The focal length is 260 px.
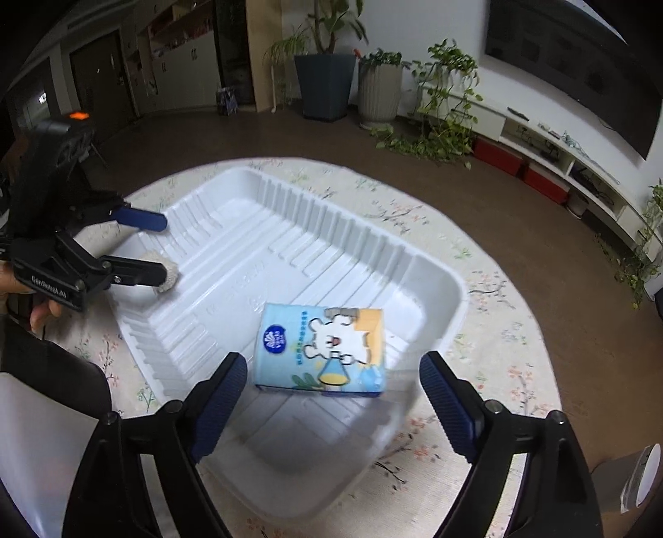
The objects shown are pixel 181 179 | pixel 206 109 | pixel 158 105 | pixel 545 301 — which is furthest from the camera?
pixel 158 105

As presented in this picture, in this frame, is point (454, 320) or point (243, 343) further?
point (243, 343)

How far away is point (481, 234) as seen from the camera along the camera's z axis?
915 mm

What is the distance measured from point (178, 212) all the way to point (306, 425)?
0.24 metres

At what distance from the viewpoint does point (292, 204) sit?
231 millimetres

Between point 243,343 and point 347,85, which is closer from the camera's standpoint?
point 243,343

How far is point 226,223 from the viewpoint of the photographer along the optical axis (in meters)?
0.25

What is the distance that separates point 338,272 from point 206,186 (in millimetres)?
182

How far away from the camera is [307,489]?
11.7 centimetres

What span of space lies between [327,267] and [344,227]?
0.121 ft

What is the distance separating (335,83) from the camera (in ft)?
4.27

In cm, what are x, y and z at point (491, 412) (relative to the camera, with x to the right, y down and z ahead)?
(5.1, 4.0, 6.3)

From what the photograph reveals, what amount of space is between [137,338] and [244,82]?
2.49 meters

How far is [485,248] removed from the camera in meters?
0.88

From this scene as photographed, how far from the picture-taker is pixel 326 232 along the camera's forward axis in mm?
223

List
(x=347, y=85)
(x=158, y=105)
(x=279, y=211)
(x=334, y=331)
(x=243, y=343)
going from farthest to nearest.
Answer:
(x=158, y=105)
(x=347, y=85)
(x=279, y=211)
(x=243, y=343)
(x=334, y=331)

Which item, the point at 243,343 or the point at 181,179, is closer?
the point at 243,343

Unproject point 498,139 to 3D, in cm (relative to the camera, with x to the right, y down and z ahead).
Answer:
(96.4, -86.1, 105.0)

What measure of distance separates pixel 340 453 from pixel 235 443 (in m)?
0.07

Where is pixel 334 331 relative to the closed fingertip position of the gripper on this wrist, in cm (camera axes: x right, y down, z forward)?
(0.1, -1.1, 1.9)

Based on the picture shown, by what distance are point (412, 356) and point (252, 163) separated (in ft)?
1.05

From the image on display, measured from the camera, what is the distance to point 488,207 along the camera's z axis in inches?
40.22

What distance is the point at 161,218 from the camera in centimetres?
20.4

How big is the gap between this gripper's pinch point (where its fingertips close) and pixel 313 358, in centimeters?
1.6

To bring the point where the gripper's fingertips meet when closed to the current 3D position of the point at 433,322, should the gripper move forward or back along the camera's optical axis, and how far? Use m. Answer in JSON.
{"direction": "forward", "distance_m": 0.045}

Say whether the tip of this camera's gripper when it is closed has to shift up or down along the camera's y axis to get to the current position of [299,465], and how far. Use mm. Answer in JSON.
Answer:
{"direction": "down", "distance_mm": 70}

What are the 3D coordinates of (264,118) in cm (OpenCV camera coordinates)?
(-54.1, -137.2, 167.8)
